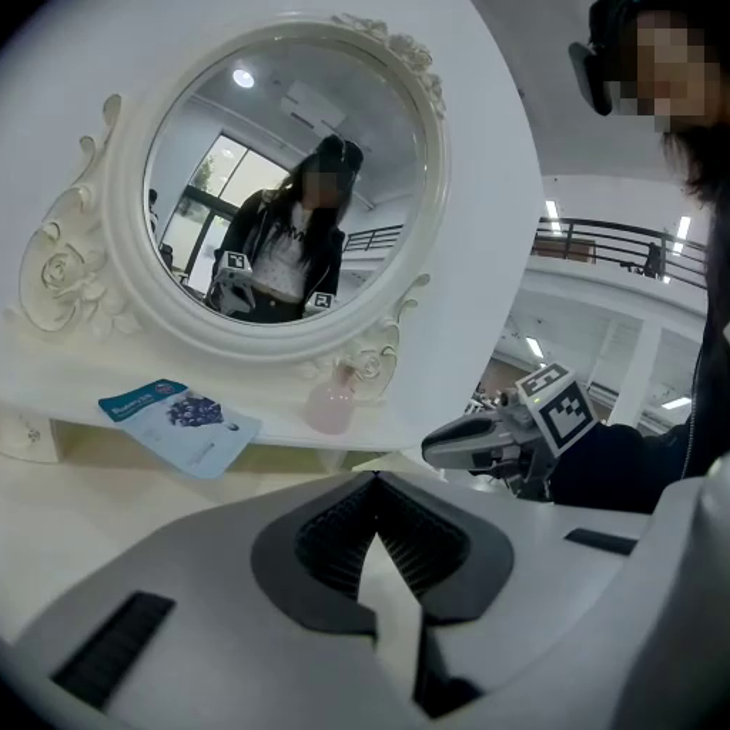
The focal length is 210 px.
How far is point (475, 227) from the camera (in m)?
0.508
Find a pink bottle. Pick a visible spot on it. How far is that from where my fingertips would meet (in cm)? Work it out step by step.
Where the fingertips would meet: at (396, 464), depth ≈ 11.0 cm
Pink bottle: at (332, 402), depth ≈ 31.0 cm
Ahead = object depth − fingertip depth = 31.0 − 11.0 = 20.0 cm
Right of the fingertips ≈ -8.0 cm
Down from the fingertips ≈ 0.1 cm
Total distance = √(ahead² + right² + down²) = √(20.0² + (-8.0)² + 0.1²) = 21.5 cm
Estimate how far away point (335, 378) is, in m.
0.319
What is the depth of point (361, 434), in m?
0.354
